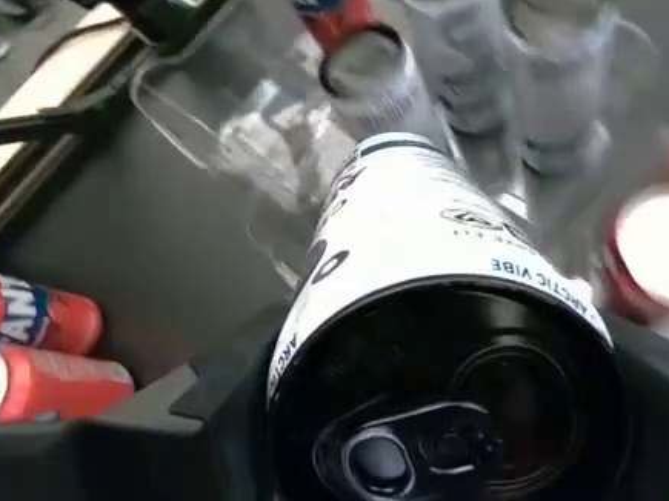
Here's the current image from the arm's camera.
Suppose the picture is drawn on a screen starting at its bottom row. Which shows up first, the silver can at pixel x=559, y=9 or the red soda can at pixel x=13, y=384? Answer in JSON. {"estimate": "the red soda can"}
If you slide a card upward over the picture from the bottom, which of the red soda can at pixel x=13, y=384 or the silver can at pixel x=559, y=9 disappears later? Answer in JSON. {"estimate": "the silver can"}
Sweeping the silver can at pixel x=559, y=9 closer to the red soda can at pixel x=13, y=384: fingers go on which side of the silver can at pixel x=559, y=9, right or left, in the camera view? Answer in JSON. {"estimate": "right"}
Swinging the camera to the right, is the silver can at pixel x=559, y=9 lost from view earlier or later than the middle of the current shot? Answer in JSON. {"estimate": "later"}
